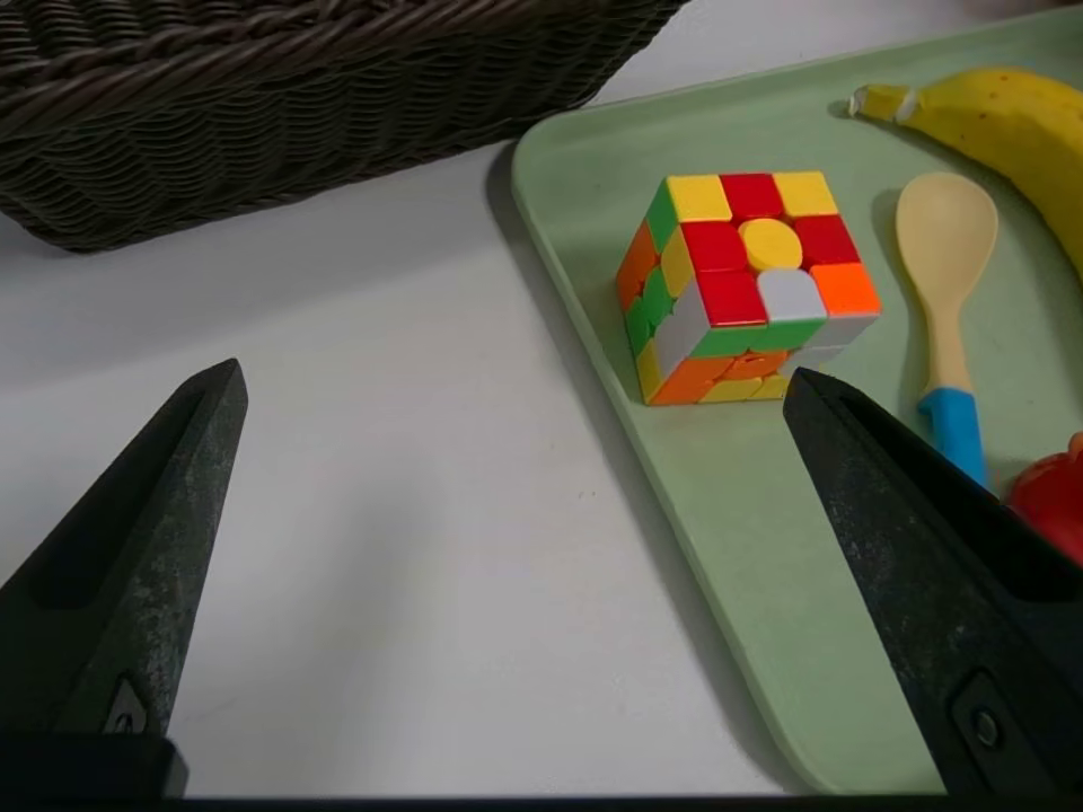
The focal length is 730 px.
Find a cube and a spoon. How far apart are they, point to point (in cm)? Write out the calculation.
Cube: at (746, 291), depth: about 21.0 cm
Spoon: at (947, 221), depth: about 29.1 cm
Offset across the image: about 12.2 cm
Depth offset = 29.1 - 21.0 = 8.1 cm
Distance = sqrt(offset across the image^2 + depth offset^2) = sqrt(12.2^2 + 8.1^2) = 14.6 cm
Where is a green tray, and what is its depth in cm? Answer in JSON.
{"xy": [756, 122], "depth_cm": 31.9}
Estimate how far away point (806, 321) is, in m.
0.21
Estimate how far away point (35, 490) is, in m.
0.23
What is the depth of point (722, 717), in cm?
21.6
